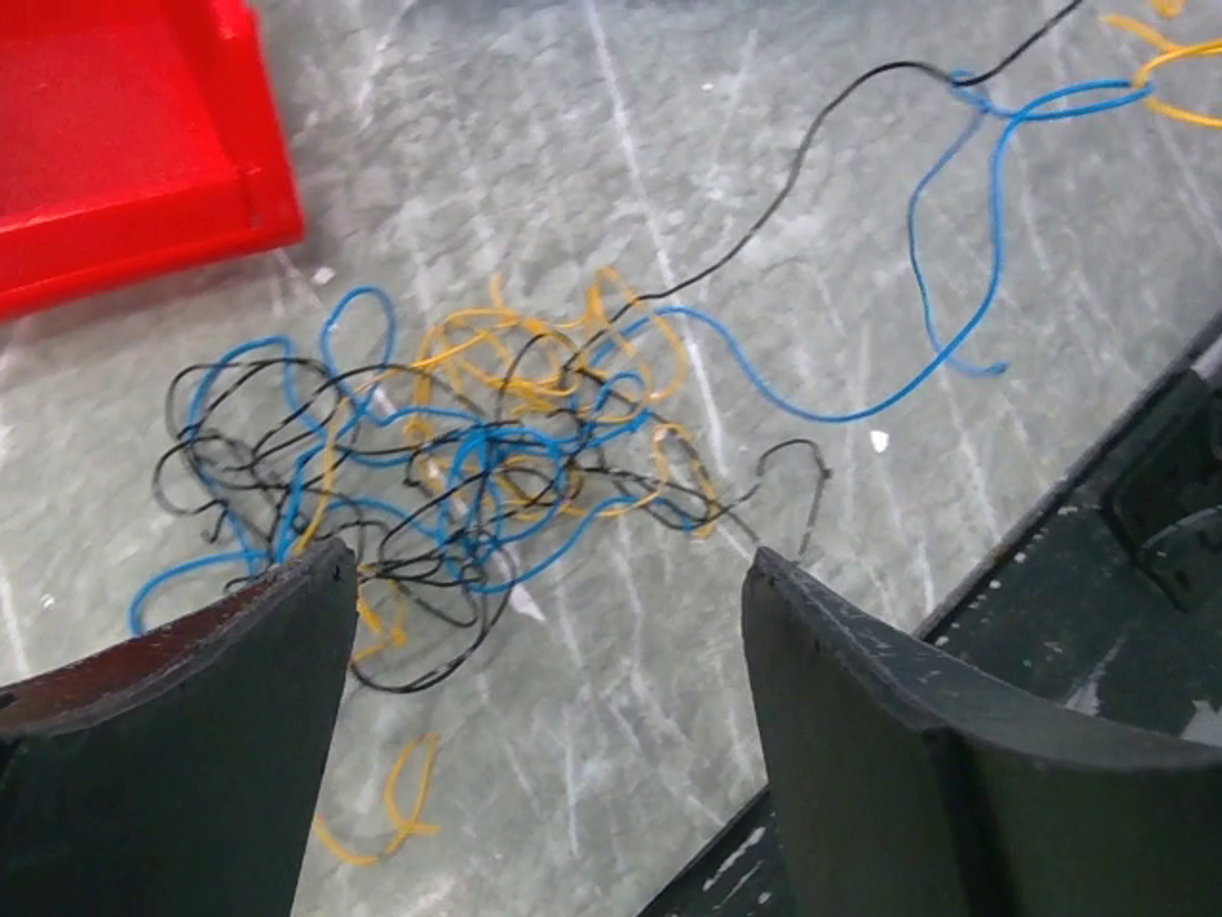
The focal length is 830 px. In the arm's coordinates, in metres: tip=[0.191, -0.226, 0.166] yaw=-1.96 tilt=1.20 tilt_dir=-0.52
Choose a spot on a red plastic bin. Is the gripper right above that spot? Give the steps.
Red plastic bin: at (31, 157)
Going straight down, the gripper lands at: (426, 630)
Error right in the picture ≈ -0.146 m
Error up in the picture ≈ 0.154 m
Picture right, in the arm's axes = (cos(yaw), sin(yaw)) = (cos(-1.96), sin(-1.96)) = (-0.379, -0.925)
Picture up, in the arm's axes = (-sin(yaw), cos(yaw)) = (0.925, -0.379)
Move = error right × picture right + error up × picture up = -0.146 × (-0.379, -0.925) + 0.154 × (0.925, -0.379) = (0.198, 0.077) m
New position = tip + move = (0.191, -0.226) + (0.198, 0.077) = (0.389, -0.149) m
Distance to move = √(0.198² + 0.077²) = 0.212 m
Lined up (within 0.02 m)? 0.212 ≥ 0.02, so no
